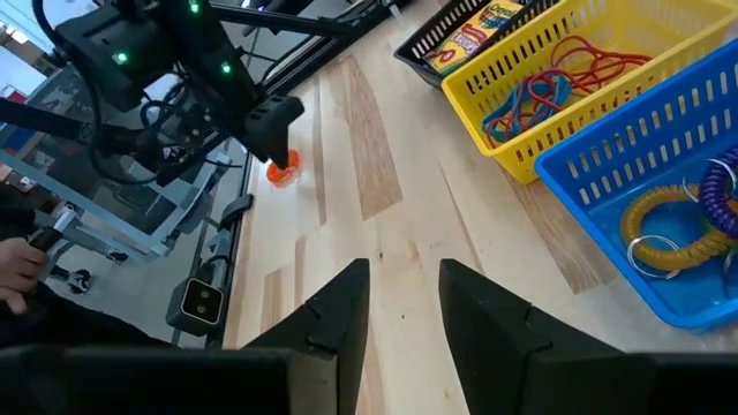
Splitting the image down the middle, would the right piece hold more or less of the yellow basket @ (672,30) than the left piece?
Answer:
more
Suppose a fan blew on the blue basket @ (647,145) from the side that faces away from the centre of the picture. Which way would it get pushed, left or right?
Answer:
left
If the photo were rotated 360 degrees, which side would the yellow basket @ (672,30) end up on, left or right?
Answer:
right
